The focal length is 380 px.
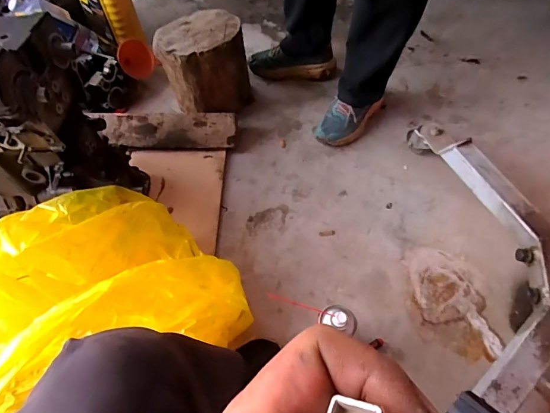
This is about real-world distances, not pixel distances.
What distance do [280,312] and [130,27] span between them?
1.03 meters

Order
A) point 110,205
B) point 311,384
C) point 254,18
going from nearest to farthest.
point 311,384 < point 110,205 < point 254,18

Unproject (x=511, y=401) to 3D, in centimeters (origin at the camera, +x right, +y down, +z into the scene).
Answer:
(35.7, 29.4, 56.8)

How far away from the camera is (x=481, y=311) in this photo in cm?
77.7

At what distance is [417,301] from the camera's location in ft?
2.59

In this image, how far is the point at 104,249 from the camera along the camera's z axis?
2.241 ft

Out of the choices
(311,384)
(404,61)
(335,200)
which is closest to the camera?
(311,384)

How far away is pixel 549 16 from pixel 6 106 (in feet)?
5.42

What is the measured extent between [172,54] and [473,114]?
82.4cm

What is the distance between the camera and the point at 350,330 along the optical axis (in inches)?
23.70

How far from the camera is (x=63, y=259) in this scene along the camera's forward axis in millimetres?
640

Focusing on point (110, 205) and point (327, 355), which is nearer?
point (327, 355)

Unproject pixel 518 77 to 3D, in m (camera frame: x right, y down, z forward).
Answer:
(0.739, -0.391, 1.163)

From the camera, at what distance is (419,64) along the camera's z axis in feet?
3.96

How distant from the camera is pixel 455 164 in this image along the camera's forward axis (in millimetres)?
836

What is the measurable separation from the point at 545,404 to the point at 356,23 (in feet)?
2.76

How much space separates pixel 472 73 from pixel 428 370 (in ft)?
3.00

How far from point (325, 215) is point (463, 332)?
0.38 meters

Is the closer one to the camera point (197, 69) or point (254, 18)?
point (197, 69)

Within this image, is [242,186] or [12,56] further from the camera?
[242,186]

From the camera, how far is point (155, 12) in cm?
157.5

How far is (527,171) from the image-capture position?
980mm

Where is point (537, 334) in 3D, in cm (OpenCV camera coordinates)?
(42.9, 20.9, 61.9)
